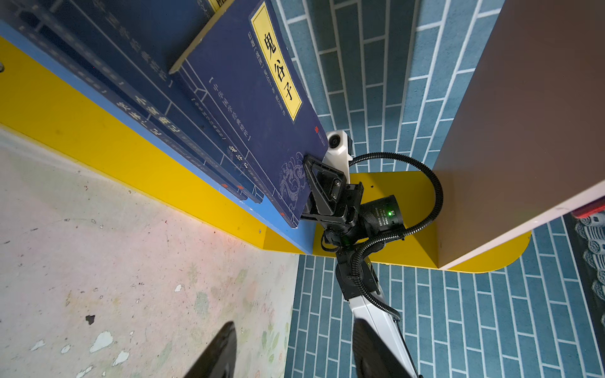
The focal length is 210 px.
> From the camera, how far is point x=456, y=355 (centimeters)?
approx. 63.6 centimetres
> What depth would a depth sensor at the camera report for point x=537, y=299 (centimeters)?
approx. 61.1 centimetres
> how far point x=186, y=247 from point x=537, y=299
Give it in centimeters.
approx. 93.4 centimetres
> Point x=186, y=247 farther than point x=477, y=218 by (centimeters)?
approx. 8.8 centimetres
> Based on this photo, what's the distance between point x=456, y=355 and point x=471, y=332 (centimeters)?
approx. 8.2 centimetres
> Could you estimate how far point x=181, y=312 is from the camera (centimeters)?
approx. 33.5 centimetres
